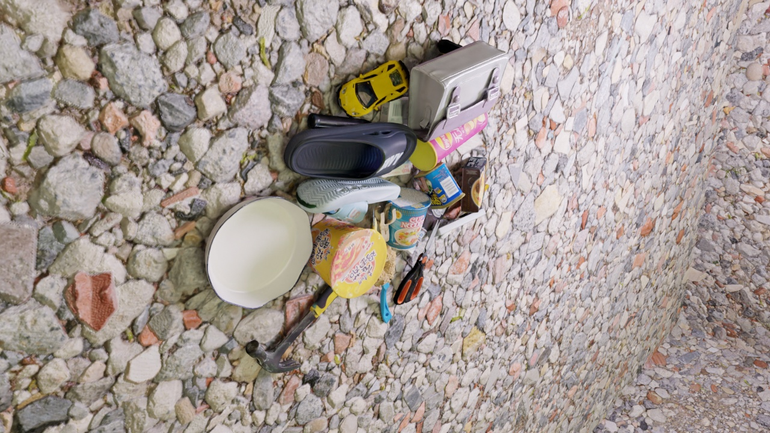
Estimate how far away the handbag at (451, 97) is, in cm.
106.7
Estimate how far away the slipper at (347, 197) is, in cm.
102.4
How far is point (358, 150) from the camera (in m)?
0.949
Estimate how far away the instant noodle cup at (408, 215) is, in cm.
116.2
